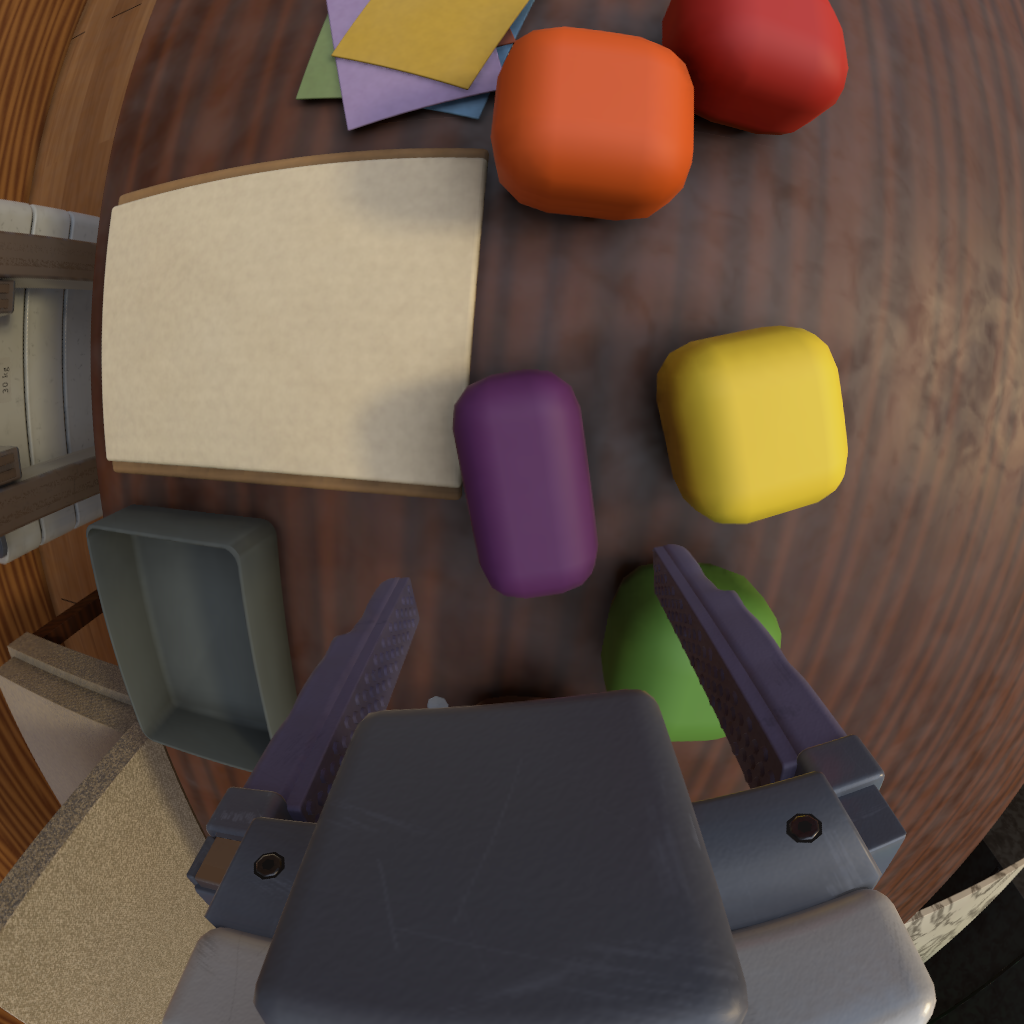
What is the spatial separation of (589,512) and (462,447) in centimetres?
6.5

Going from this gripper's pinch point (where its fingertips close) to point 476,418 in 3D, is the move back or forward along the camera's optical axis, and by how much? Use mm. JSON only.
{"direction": "forward", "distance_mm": 45}

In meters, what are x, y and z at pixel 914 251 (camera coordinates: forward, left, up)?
(0.223, -0.262, 0.169)

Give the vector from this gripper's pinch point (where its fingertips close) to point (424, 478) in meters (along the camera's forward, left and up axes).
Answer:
(0.102, 0.054, 0.043)

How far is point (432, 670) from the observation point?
318mm

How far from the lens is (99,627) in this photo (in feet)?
4.02

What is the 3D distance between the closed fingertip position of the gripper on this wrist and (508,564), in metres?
0.06

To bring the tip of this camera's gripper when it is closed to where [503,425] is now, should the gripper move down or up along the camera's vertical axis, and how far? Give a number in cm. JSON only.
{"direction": "up", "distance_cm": 6.1}

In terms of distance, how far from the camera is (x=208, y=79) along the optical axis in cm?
20.1

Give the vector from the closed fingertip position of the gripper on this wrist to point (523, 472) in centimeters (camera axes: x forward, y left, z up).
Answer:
(4.9, 0.2, 4.1)

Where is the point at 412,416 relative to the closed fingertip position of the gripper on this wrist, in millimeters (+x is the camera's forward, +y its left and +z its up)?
(92, 59, 75)

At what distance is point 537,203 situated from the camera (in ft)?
0.66

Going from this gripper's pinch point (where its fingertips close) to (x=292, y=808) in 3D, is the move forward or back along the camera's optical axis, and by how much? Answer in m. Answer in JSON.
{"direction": "back", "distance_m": 0.095}

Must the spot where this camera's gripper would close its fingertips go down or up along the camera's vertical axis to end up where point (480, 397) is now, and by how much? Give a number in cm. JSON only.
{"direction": "up", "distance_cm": 7.4}

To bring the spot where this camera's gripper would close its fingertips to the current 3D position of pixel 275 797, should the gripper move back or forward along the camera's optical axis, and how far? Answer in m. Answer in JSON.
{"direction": "back", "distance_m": 0.096}

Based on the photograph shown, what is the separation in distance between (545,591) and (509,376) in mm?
101

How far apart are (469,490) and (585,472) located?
0.174 feet

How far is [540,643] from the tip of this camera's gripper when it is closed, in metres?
0.15

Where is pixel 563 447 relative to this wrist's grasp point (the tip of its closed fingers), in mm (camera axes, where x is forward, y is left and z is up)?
(48, -15, 52)

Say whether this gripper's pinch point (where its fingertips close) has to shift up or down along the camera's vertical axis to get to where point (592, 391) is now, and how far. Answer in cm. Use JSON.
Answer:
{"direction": "up", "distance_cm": 8.9}
